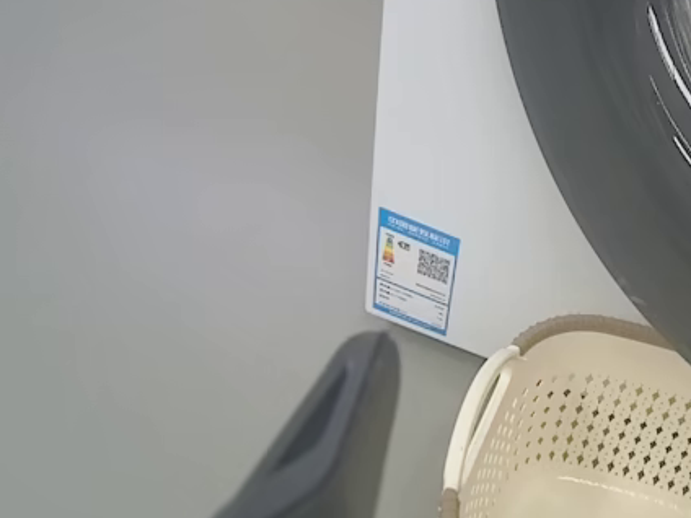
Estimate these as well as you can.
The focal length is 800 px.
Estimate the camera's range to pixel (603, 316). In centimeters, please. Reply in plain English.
Pixel (603, 316) has a depth from the camera of 49.8 cm.
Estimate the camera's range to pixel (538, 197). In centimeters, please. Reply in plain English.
Pixel (538, 197) has a depth from the camera of 50.3 cm.
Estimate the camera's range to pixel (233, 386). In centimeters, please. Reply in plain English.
Pixel (233, 386) has a depth from the camera of 63.6 cm.
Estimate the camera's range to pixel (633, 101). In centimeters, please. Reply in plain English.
Pixel (633, 101) has a depth from the camera of 39.8 cm.
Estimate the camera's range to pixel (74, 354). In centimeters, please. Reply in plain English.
Pixel (74, 354) has a depth from the camera of 65.6 cm.
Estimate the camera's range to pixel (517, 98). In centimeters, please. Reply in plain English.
Pixel (517, 98) has a depth from the camera of 46.5 cm.
